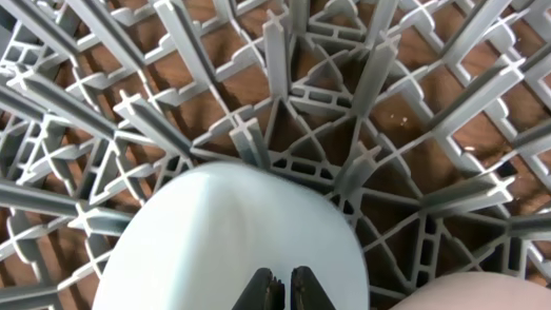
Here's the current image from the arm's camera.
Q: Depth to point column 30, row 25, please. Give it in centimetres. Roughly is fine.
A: approximately 21 centimetres
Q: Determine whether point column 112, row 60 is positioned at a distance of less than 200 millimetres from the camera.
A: no
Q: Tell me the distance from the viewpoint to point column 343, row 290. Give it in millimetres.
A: approximately 110 millimetres
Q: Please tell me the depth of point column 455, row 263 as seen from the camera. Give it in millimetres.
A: approximately 194 millimetres
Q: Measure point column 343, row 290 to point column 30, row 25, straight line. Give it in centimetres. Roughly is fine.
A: approximately 24 centimetres
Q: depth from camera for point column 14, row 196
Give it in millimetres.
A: approximately 162 millimetres
